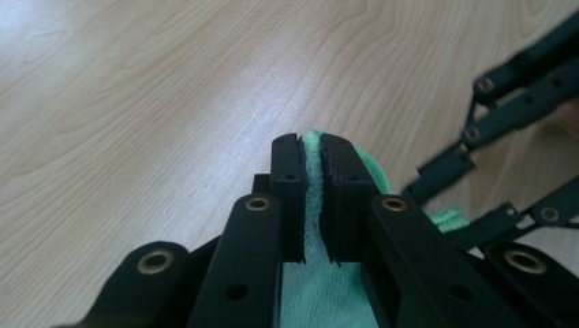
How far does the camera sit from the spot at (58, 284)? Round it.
The depth is 15 cm.
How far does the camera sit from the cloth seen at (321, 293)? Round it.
The depth is 12 cm.
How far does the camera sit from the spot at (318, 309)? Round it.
The depth is 12 cm.
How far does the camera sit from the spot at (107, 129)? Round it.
The depth is 17 cm.
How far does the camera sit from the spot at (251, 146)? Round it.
The depth is 18 cm.
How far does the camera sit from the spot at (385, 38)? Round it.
The depth is 22 cm.
